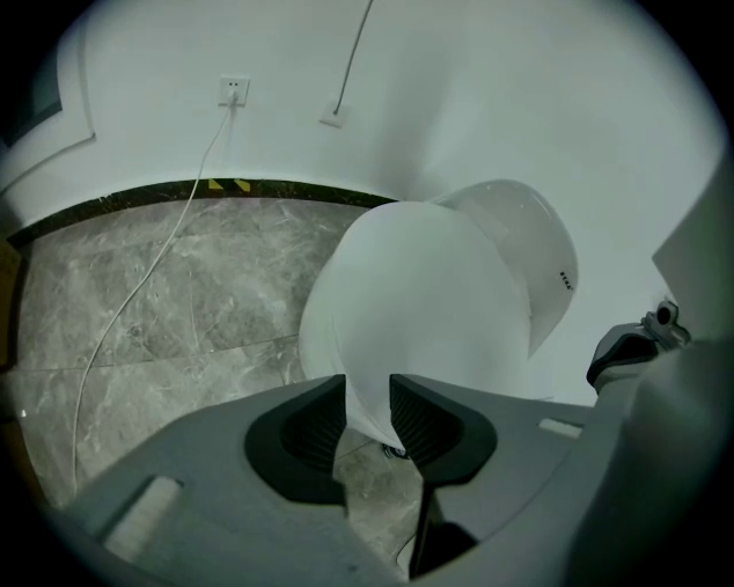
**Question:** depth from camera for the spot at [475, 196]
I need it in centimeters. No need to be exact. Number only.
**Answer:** 35

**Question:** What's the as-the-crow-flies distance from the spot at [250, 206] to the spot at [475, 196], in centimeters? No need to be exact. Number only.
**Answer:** 80

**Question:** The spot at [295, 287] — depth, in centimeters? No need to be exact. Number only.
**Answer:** 58

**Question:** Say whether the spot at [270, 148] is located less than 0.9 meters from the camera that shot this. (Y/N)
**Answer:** Y

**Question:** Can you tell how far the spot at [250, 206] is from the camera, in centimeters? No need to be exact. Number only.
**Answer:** 61

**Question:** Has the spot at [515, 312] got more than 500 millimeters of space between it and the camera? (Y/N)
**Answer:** N

